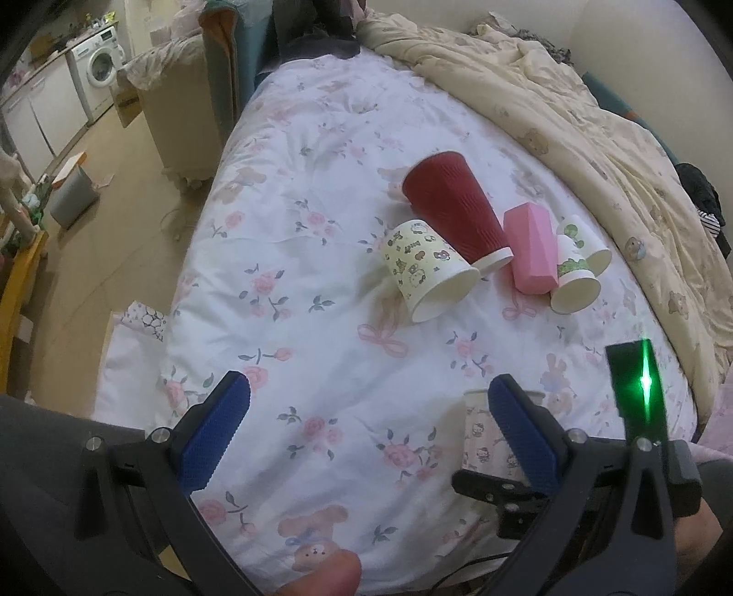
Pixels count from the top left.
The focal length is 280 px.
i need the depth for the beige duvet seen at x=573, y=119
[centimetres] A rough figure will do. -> about 56 centimetres
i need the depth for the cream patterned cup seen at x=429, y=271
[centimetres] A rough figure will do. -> about 21 centimetres
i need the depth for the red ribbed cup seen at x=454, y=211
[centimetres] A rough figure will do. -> about 26 centimetres
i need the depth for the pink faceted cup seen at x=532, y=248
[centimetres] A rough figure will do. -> about 27 centimetres
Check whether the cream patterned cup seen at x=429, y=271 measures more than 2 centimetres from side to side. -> yes
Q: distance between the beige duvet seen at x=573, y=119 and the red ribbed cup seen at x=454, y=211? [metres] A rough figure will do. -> about 0.75 metres
